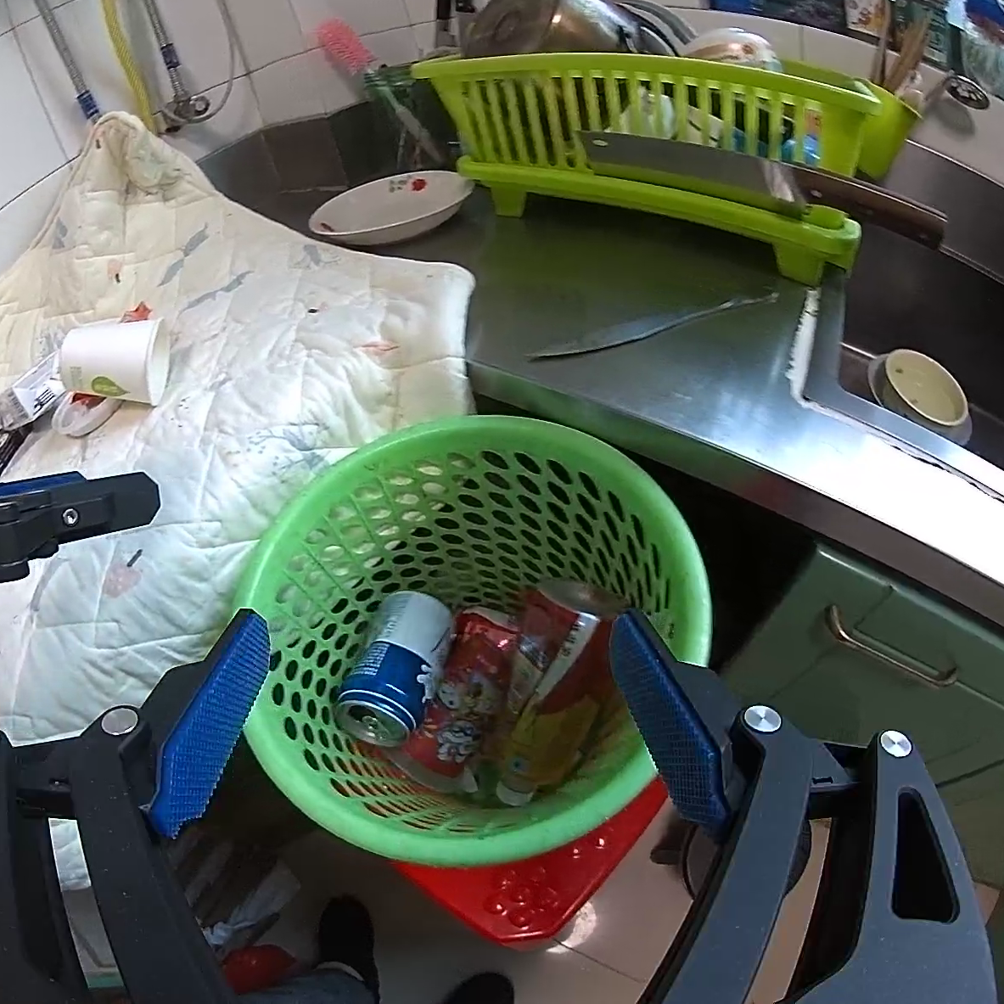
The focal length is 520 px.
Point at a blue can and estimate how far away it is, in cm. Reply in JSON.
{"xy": [387, 687], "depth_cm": 33.3}
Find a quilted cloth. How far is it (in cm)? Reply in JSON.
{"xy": [307, 350], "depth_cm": 37.8}
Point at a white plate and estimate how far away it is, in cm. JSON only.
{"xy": [392, 209], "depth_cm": 55.0}
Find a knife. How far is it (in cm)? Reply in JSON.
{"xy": [642, 328], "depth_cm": 33.5}
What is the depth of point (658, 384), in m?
0.300
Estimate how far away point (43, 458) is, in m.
0.389
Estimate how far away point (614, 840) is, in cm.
36.4
